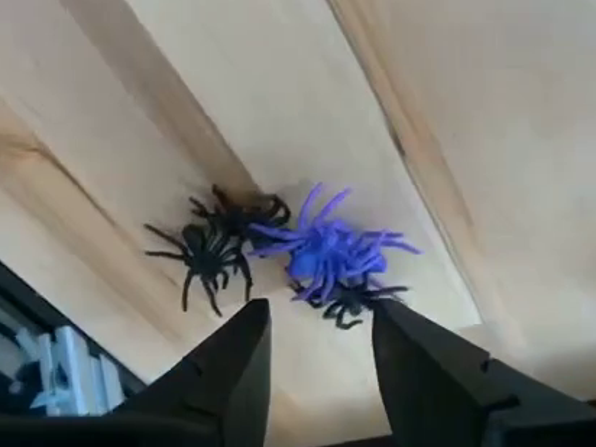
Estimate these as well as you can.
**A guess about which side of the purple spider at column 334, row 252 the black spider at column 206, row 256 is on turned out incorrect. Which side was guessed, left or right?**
Right.

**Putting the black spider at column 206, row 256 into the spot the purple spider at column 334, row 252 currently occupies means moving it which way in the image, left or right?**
Right.

